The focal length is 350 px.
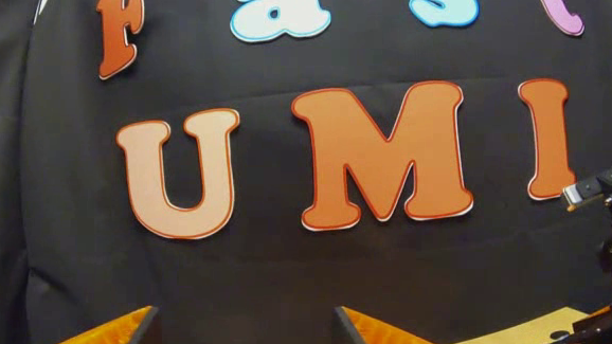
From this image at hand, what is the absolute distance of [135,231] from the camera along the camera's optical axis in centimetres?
72.4

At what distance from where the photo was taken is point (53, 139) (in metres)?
0.72

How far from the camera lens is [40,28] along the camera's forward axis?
0.76m

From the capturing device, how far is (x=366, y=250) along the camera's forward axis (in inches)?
27.09

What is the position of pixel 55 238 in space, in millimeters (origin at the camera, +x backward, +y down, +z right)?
(-685, 204, -637)

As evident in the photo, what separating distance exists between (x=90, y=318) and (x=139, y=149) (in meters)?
0.52

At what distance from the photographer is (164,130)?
2.374 ft

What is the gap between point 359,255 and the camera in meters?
0.69

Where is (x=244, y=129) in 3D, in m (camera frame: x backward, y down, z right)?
(-0.713, -0.104, -0.132)

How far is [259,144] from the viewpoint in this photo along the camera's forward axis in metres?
0.71

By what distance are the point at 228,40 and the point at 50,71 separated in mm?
568

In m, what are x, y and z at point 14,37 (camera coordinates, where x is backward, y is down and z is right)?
(-0.706, -0.509, -0.917)

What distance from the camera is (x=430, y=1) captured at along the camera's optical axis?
687mm

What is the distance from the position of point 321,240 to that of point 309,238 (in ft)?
0.08

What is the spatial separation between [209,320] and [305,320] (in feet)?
0.72

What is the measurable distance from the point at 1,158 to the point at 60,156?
0.20m

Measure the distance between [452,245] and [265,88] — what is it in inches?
22.16

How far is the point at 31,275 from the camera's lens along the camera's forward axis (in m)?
0.65
